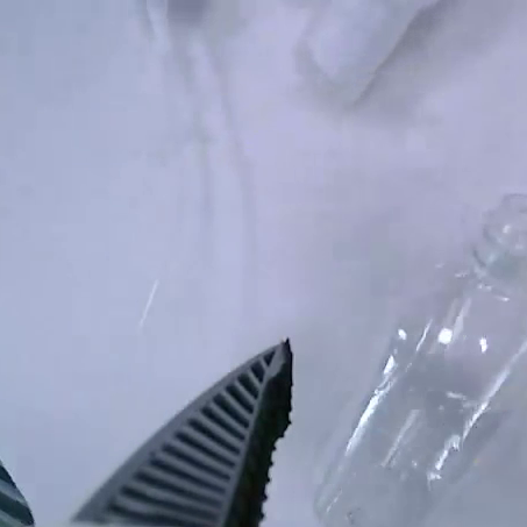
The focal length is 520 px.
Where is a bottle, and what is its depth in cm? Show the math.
Pixel: (453, 378)
Edges: (395, 332), (505, 421)
Apparent span = √((505 − 395)² + (421 − 332)²) = 141 px
Physical span ≈ 4.5 cm
Depth = focal length × physical span ÷ apparent span = 520 × 4.5 ÷ 141 = 16.6 cm
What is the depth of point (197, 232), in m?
0.19
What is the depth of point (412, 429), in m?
0.19
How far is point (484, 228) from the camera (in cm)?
13.9
